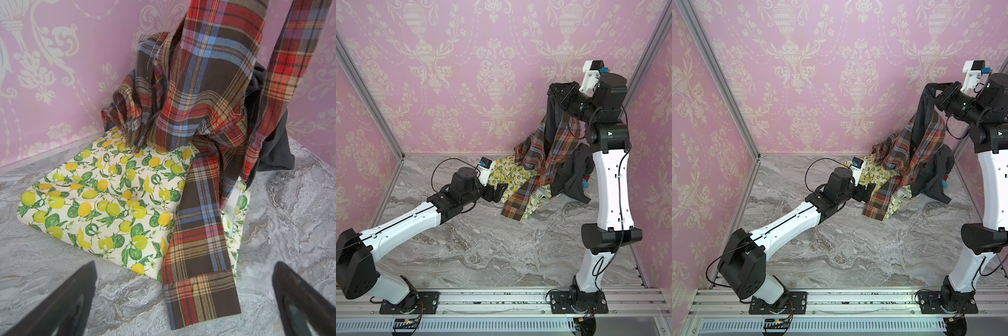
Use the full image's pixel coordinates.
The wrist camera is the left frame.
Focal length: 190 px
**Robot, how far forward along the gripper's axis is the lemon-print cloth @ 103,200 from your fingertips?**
approximately 20.3 centimetres

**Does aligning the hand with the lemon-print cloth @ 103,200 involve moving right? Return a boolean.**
false

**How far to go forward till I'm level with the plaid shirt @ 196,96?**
approximately 18.5 centimetres

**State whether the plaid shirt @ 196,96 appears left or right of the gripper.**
right

